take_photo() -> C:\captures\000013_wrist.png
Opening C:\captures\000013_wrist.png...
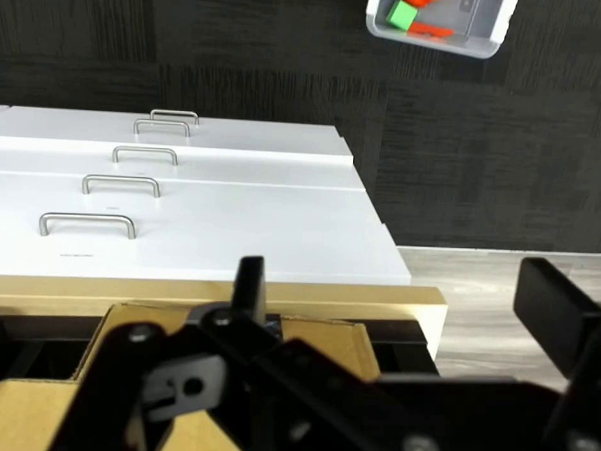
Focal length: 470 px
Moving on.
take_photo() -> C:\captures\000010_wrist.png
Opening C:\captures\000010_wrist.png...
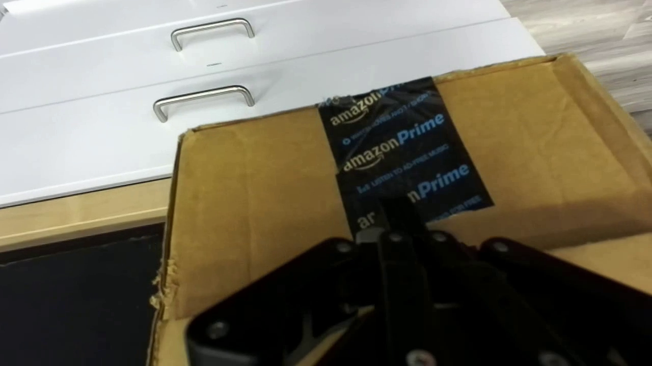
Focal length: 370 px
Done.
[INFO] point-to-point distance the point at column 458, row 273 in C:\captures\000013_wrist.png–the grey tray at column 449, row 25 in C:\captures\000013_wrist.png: 0.8 meters
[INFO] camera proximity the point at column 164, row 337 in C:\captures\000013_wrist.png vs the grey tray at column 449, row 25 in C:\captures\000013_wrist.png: the point at column 164, row 337 in C:\captures\000013_wrist.png
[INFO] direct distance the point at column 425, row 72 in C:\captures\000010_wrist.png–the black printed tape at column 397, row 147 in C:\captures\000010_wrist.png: 0.3 meters
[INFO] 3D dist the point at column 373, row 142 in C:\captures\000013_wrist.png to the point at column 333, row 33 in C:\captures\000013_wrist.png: 0.3 meters
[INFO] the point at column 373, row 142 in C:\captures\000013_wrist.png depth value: 1.4 meters
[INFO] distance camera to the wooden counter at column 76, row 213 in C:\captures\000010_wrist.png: 0.4 meters
